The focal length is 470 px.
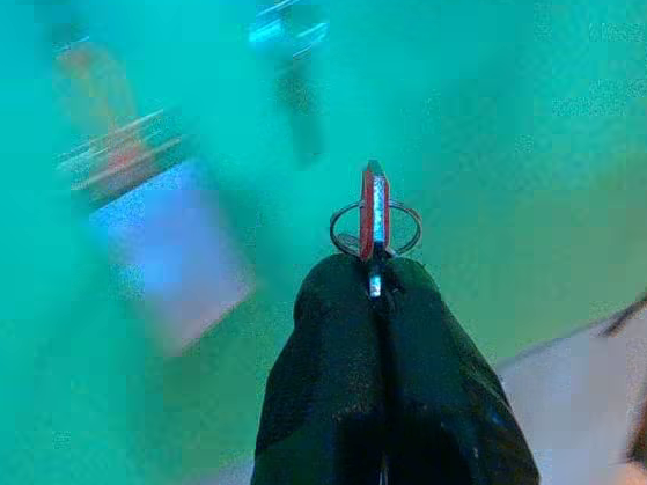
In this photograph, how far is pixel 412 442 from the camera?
6.1 cm

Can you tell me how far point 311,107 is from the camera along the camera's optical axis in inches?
7.17

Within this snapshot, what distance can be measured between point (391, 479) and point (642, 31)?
0.886 ft

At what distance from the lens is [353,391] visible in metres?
0.060

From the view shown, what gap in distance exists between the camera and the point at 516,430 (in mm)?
62

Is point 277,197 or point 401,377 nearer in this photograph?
point 401,377

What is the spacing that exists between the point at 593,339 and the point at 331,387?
0.391m

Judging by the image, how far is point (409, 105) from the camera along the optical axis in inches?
7.99

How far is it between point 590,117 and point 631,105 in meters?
0.028

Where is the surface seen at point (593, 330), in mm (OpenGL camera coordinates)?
(216, -71, -370)

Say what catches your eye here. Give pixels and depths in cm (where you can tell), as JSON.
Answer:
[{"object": "hook", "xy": [289, 31]}, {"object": "keys", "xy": [375, 215], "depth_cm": 9.9}]

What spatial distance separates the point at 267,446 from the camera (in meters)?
0.061

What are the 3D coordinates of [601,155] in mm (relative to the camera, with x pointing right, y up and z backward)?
(161, 50, -270)

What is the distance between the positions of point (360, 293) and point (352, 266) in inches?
0.40

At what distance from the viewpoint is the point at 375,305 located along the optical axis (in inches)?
3.13

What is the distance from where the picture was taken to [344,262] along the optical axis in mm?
90

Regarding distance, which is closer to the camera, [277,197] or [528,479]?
[528,479]
